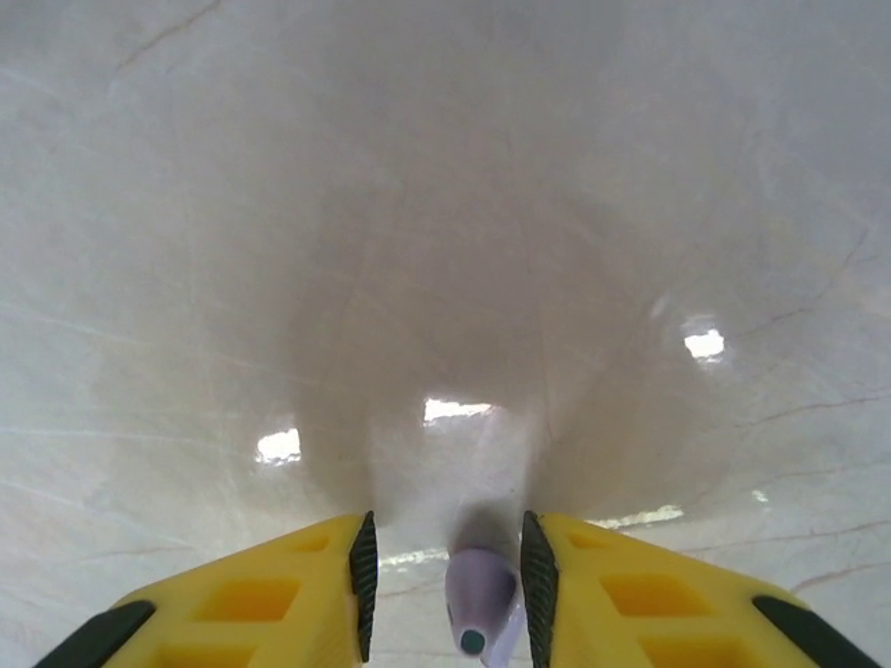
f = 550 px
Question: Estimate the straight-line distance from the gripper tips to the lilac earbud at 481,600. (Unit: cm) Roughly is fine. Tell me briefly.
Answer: Right now, the lilac earbud at 481,600 is 1 cm from the gripper tips.

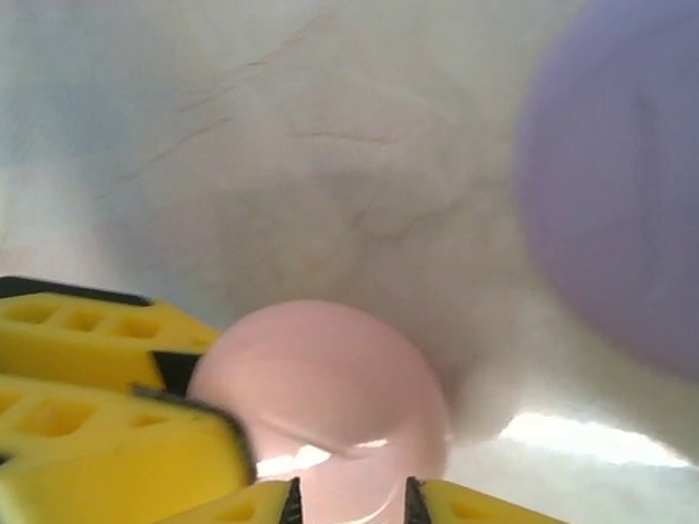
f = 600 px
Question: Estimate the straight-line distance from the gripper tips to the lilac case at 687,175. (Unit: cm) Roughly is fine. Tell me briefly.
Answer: Right now, the lilac case at 687,175 is 7 cm from the gripper tips.

